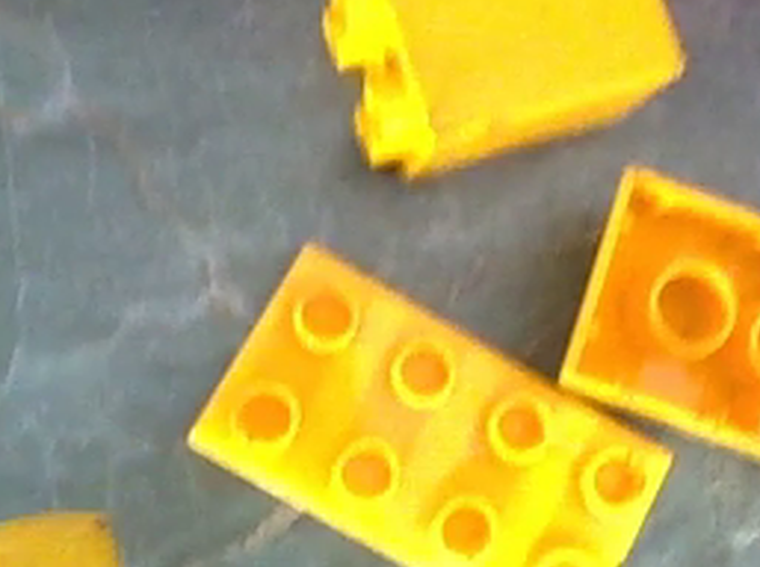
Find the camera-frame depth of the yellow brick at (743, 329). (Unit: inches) 6.6 in
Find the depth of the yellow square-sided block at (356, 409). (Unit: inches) 6.5 in
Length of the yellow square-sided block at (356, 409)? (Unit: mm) 62 mm
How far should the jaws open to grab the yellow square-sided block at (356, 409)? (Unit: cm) 3.1 cm
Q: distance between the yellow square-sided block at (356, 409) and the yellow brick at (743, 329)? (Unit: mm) 57 mm
